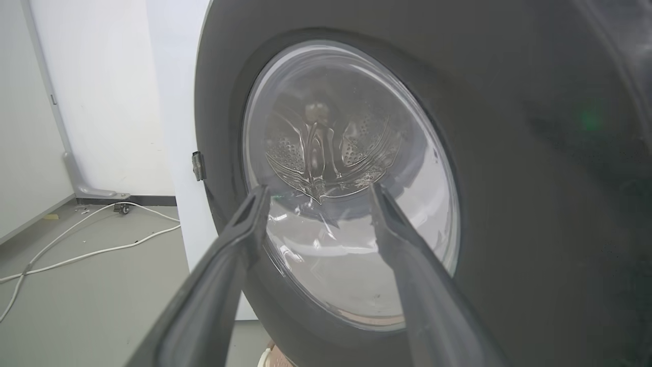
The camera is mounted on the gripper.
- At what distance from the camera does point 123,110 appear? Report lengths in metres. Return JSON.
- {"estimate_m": 0.923}
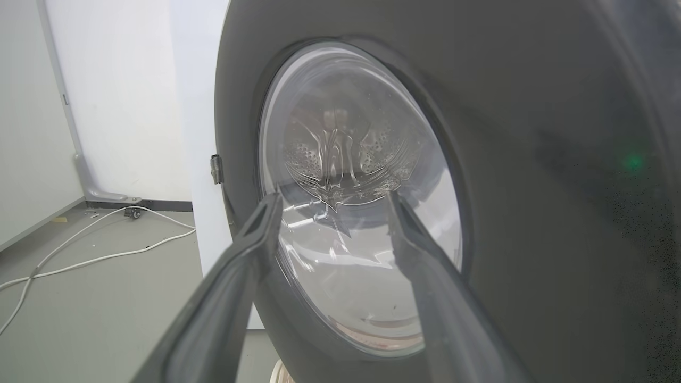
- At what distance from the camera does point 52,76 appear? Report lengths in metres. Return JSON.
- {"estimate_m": 0.841}
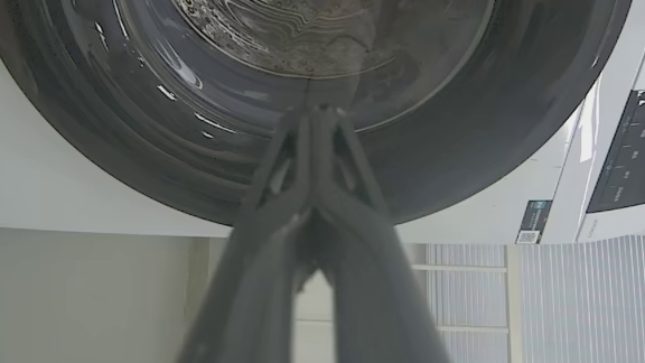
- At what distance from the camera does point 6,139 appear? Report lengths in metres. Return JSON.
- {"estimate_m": 0.553}
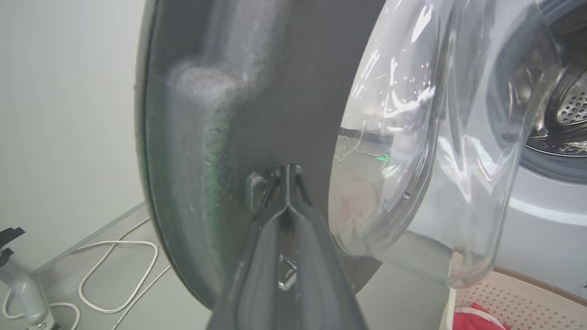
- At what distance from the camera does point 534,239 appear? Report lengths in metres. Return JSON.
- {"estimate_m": 0.447}
